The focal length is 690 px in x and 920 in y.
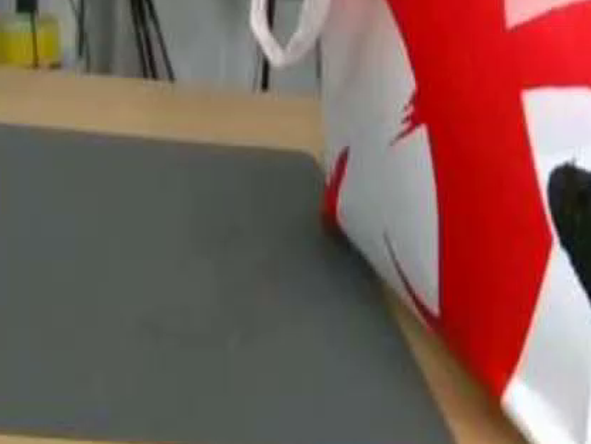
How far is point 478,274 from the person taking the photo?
1.061ft

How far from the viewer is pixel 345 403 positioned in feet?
1.11

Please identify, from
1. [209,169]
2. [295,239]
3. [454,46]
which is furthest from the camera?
[209,169]

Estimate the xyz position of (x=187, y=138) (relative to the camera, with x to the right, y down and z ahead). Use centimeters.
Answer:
(-10.4, -6.1, 65.8)

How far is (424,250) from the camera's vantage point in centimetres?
35.3

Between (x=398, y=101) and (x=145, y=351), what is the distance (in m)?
0.16

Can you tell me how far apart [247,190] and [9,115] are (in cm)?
26.0

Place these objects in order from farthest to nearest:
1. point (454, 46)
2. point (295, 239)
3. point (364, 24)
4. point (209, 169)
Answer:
point (209, 169)
point (295, 239)
point (364, 24)
point (454, 46)

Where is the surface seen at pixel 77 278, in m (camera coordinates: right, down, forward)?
(-0.130, 0.026, 0.398)

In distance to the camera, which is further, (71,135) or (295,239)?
(71,135)

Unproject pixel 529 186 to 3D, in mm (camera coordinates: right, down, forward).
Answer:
(98, -11, 297)

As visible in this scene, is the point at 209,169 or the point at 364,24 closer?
the point at 364,24

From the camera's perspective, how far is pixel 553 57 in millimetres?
284

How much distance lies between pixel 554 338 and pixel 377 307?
0.14m

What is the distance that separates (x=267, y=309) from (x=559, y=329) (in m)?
0.16

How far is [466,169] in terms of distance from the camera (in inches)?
12.50

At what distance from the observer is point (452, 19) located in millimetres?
309

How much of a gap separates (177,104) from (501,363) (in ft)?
1.72

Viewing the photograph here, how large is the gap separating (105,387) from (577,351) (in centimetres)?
20.7

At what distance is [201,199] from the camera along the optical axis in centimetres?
52.9

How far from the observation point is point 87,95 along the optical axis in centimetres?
73.9

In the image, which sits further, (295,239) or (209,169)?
(209,169)

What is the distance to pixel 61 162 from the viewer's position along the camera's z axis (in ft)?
1.82
